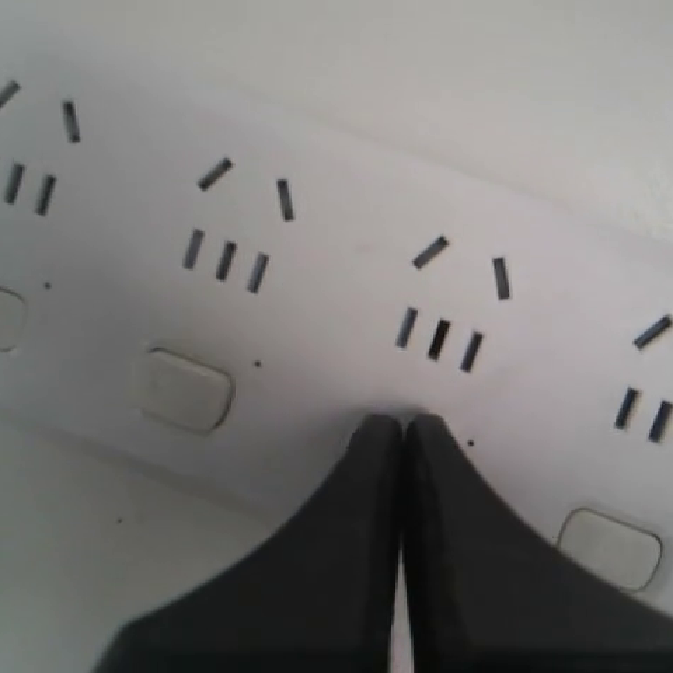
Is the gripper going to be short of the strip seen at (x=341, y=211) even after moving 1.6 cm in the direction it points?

yes

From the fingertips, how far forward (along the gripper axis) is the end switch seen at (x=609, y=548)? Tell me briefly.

0.6 cm along the approach axis.

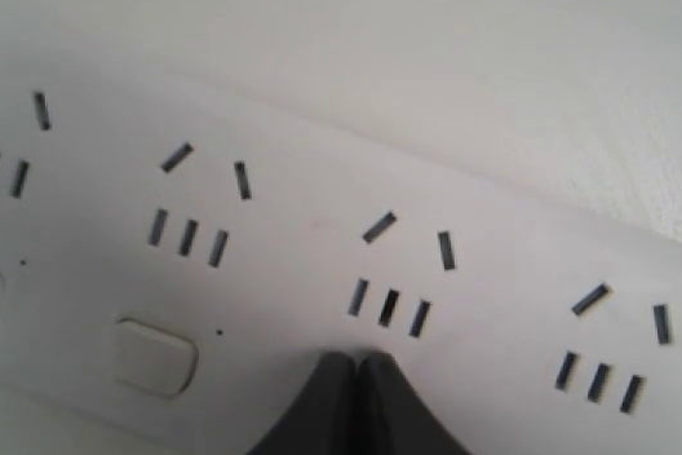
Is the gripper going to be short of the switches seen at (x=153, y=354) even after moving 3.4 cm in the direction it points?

no

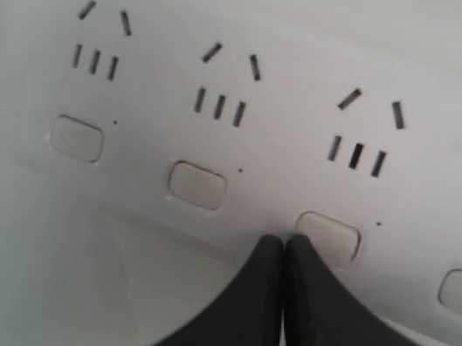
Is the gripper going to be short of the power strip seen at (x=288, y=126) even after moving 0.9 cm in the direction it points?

yes

